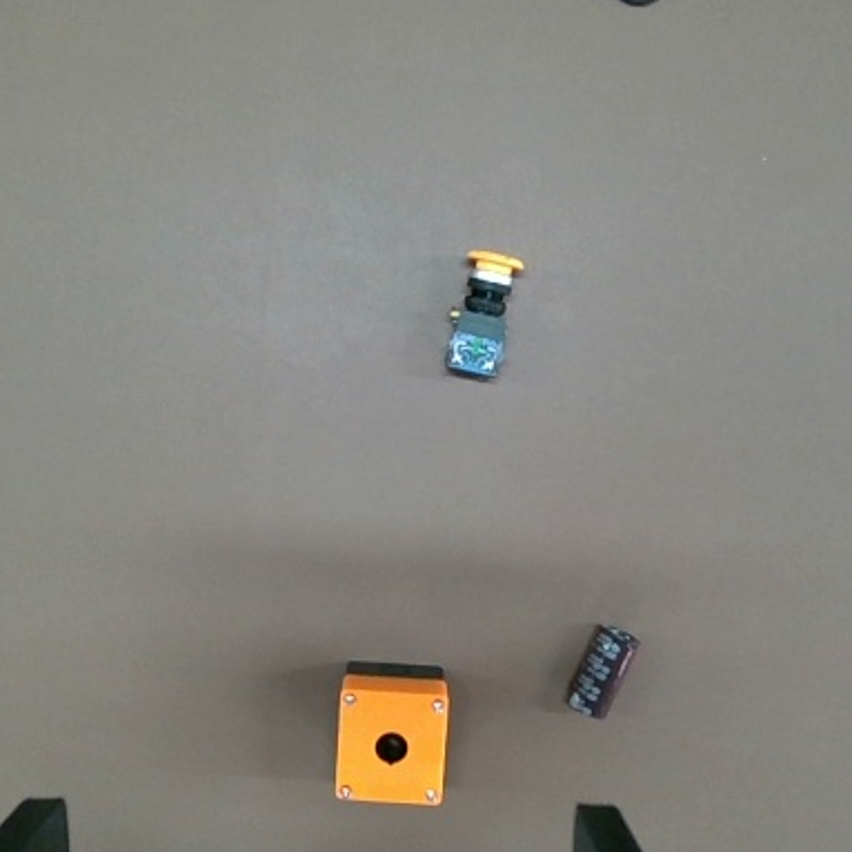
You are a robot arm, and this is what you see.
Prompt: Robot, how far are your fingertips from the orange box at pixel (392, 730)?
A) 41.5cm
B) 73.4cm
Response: A

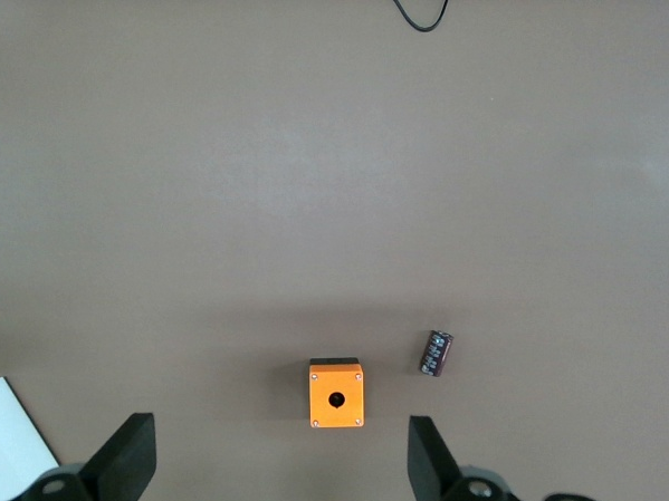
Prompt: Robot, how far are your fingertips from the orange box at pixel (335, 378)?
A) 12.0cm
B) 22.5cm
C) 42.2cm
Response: C

